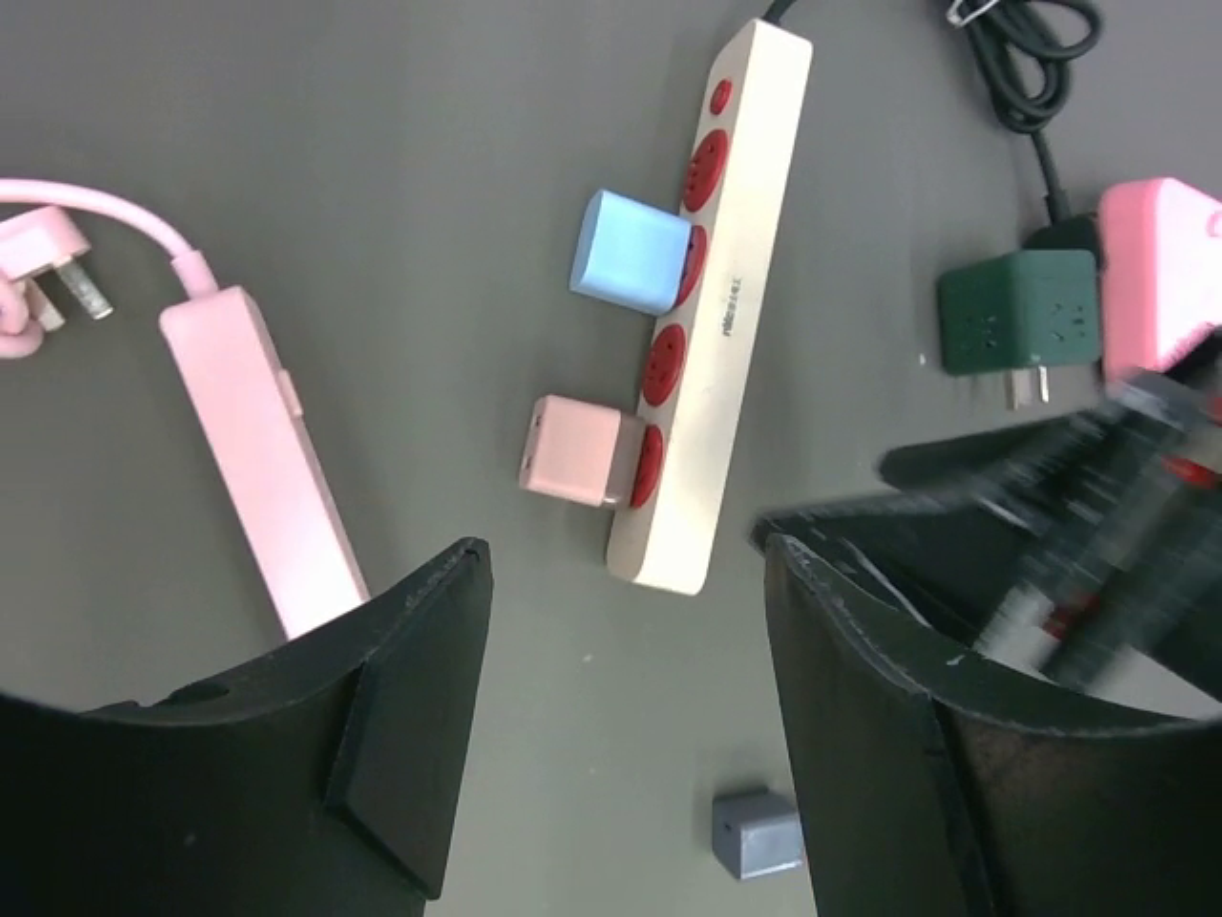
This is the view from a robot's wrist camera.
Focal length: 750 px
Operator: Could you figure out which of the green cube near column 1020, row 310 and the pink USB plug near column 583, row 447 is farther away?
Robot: I'd go with the green cube.
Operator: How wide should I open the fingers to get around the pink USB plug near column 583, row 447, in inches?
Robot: Close to 1.8 in.
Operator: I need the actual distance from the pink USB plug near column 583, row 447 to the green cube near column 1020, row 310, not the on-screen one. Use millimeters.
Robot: Close to 228 mm.
